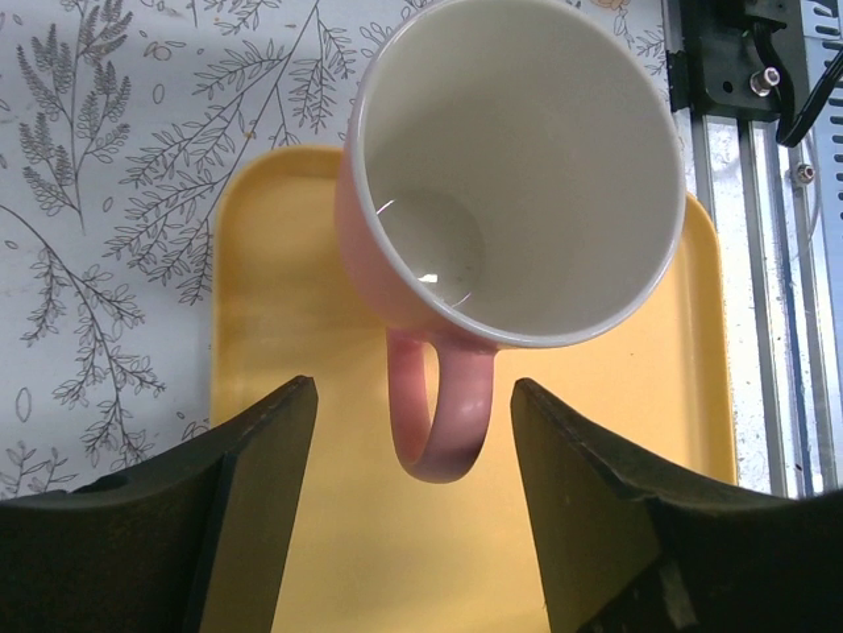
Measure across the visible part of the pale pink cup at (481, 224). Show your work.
Real size ≈ 7.0 cm
Endpoints: (359, 96), (590, 337)
Apparent size = √((590 − 359)² + (337 − 96)²) = 334 px
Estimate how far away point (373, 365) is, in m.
0.203
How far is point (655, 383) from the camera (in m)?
0.234
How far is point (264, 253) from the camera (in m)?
0.195
